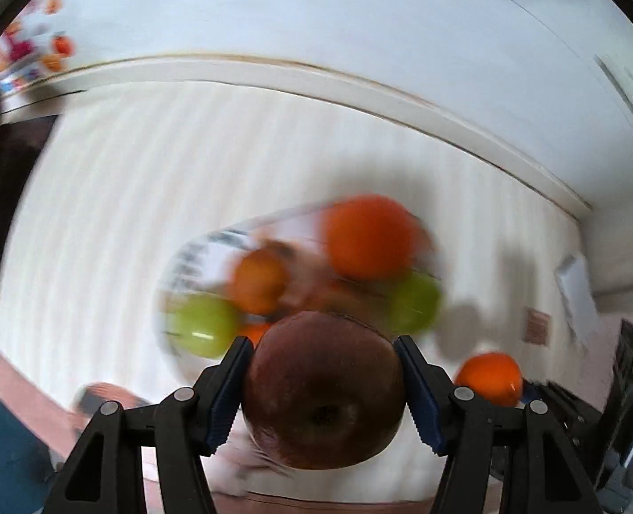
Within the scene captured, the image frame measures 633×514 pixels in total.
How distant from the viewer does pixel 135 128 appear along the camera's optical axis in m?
0.285

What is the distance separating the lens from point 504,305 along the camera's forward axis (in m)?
0.301

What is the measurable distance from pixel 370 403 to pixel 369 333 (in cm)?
2.5

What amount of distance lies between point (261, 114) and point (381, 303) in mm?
271

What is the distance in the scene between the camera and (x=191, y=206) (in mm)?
274

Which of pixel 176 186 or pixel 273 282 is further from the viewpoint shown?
pixel 176 186

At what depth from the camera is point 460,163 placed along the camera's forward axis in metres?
0.340

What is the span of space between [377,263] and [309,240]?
8.1 cm

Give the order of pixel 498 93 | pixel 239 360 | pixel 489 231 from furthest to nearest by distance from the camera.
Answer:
1. pixel 489 231
2. pixel 498 93
3. pixel 239 360

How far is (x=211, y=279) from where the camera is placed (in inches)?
9.88

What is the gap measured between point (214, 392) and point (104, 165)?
0.361 m

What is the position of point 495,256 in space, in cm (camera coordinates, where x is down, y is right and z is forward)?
(-0.3, 24.3, 31.5)

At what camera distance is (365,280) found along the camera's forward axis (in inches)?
8.93

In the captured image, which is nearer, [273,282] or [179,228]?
[273,282]

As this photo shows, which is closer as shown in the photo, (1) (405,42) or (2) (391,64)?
(1) (405,42)

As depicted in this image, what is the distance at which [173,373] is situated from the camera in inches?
9.13

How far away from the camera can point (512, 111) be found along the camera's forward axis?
25.7cm

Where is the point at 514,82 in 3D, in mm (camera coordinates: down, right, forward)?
(-214, 235, 212)

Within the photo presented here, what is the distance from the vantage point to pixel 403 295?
224mm

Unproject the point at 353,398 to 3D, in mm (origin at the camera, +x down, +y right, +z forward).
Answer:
(42, 11, 73)

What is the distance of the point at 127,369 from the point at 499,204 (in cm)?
52.8

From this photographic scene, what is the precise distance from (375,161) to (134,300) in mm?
322

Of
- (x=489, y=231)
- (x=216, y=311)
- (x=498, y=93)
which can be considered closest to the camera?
(x=216, y=311)
